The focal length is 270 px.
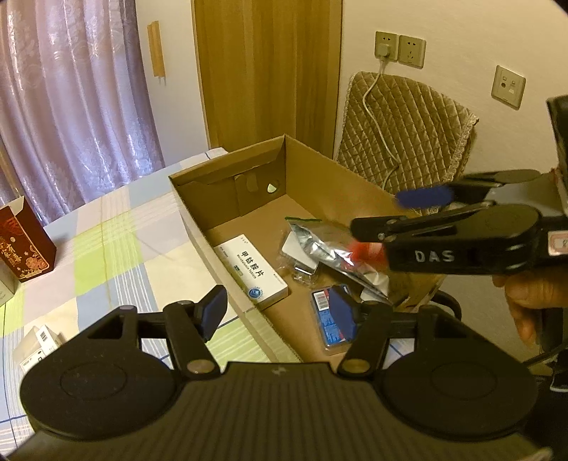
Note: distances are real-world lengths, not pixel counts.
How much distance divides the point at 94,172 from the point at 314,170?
134.9cm

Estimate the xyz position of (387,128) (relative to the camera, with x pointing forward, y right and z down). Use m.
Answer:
(0.690, 0.317, -0.286)

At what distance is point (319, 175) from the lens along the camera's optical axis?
1.334 feet

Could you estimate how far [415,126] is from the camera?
24.28 inches

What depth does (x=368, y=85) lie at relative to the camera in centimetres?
68.1

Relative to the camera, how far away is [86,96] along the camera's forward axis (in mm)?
931

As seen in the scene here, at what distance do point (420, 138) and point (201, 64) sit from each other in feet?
1.942

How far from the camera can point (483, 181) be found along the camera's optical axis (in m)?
0.153

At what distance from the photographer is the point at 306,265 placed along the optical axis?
35.1cm

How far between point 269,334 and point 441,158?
62.9 centimetres

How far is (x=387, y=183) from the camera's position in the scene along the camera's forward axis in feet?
2.498

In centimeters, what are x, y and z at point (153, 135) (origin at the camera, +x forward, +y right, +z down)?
(130.3, -70.5, -50.4)

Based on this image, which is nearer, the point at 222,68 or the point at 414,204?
the point at 414,204

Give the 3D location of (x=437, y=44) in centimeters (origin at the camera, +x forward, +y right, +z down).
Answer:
(47.9, 41.7, -47.8)

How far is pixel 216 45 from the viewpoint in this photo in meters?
0.516

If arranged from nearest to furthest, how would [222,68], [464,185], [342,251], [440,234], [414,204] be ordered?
[440,234] < [464,185] < [414,204] < [342,251] < [222,68]

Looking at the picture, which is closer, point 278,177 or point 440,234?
point 440,234

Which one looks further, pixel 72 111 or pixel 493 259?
pixel 72 111

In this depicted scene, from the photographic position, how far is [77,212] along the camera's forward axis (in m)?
0.504

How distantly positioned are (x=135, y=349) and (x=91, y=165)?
152.5 cm

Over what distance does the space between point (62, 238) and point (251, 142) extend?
0.574 metres

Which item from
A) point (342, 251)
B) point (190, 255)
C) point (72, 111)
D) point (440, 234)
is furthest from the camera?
point (72, 111)

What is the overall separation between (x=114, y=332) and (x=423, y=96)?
0.755 metres
